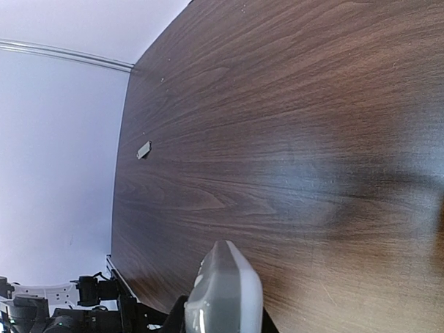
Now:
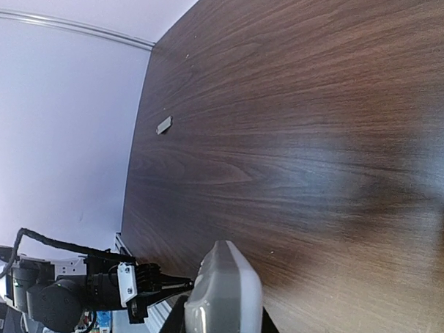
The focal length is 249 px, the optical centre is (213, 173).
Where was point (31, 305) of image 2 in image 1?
moved
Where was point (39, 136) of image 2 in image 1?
[25, 163]
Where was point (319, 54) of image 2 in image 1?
[284, 79]
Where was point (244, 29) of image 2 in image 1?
[213, 53]
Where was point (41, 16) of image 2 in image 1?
[21, 42]
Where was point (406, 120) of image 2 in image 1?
[369, 145]
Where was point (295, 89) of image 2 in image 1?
[261, 116]
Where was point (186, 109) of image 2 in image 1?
[163, 134]
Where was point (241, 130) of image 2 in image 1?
[213, 157]
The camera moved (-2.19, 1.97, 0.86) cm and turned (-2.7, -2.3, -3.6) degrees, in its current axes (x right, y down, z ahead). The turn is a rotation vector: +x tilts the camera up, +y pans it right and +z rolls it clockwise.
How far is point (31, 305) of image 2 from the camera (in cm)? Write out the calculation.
Match in image 1: it moved, so can't triangulate
Depth by eye ≈ 20.0 cm
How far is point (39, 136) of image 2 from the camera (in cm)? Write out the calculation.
Match in image 1: (25, 163)
Lens distortion: too large to triangulate
Depth by eye ≈ 69.3 cm
